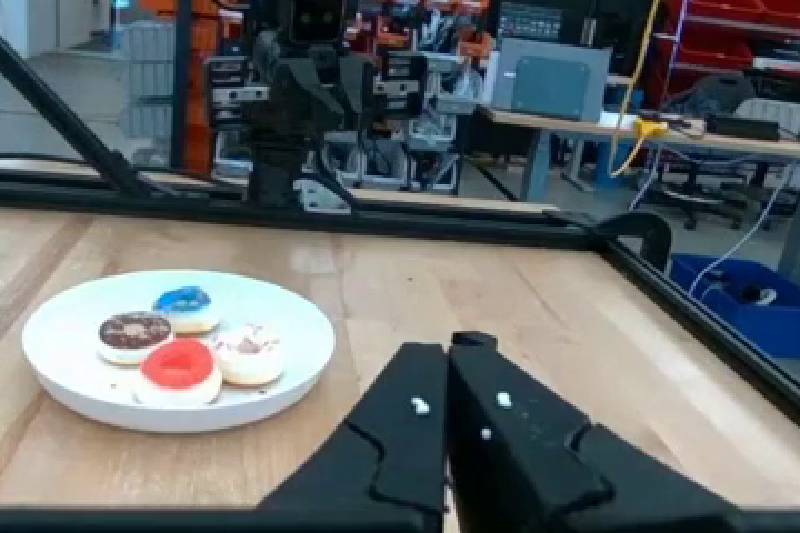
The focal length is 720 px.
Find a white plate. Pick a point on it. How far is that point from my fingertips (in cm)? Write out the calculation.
Where the fingertips would meet: at (444, 356), depth ~ 10.9 cm
White plate: at (90, 385), depth ~ 41.4 cm
Ahead = object depth - fingertip depth = 41.4 - 10.9 = 30.5 cm
Right of the fingertips ~ -17.5 cm
Down from the fingertips ~ 6.9 cm
Distance = sqrt(ahead**2 + right**2 + down**2) = sqrt(30.5**2 + (-17.5)**2 + 6.9**2) = 35.8 cm
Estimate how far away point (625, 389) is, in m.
0.517
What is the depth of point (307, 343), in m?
0.489
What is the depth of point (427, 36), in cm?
239.0
